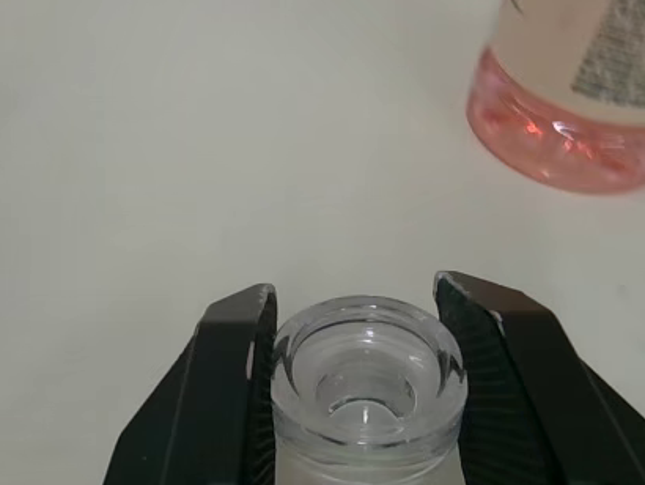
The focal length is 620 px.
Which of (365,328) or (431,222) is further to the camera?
(431,222)

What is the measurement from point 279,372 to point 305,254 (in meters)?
0.064

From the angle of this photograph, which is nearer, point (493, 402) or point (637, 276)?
point (493, 402)

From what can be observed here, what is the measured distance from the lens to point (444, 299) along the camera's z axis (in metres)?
0.099

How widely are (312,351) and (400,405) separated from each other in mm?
15

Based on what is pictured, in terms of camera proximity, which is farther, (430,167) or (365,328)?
(430,167)

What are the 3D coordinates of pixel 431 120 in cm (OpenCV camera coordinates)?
(3.4, -3.8, 19.3)

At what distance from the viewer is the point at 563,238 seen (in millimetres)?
164

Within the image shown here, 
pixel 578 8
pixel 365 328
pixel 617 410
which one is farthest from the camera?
pixel 578 8

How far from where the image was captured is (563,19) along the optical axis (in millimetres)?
144

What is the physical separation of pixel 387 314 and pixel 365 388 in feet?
0.037

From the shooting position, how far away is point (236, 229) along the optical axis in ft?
0.496

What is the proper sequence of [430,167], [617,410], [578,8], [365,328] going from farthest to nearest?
1. [430,167]
2. [578,8]
3. [365,328]
4. [617,410]

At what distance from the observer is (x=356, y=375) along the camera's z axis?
90 millimetres

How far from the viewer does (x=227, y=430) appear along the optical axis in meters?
0.063

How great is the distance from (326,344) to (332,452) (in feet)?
0.060

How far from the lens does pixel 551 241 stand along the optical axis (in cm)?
16.2

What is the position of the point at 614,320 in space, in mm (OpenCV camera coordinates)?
(68, 18, 145)

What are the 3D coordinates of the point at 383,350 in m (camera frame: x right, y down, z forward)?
(0.009, 0.016, 0.090)

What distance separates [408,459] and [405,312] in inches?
0.86

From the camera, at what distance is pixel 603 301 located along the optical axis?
14.9 centimetres

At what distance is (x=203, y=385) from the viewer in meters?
0.070
